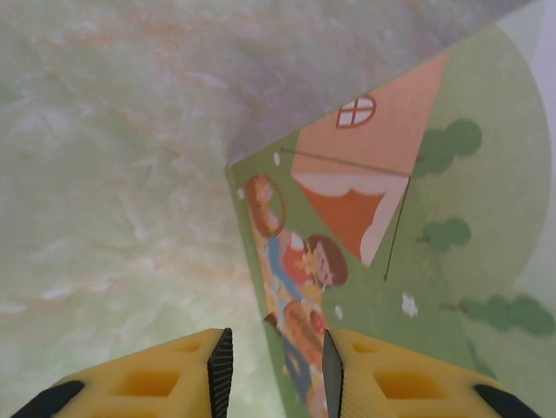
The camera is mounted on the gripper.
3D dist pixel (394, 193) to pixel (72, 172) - 18 cm
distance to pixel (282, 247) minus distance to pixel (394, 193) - 8 cm
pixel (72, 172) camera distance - 21 cm
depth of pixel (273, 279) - 24 cm
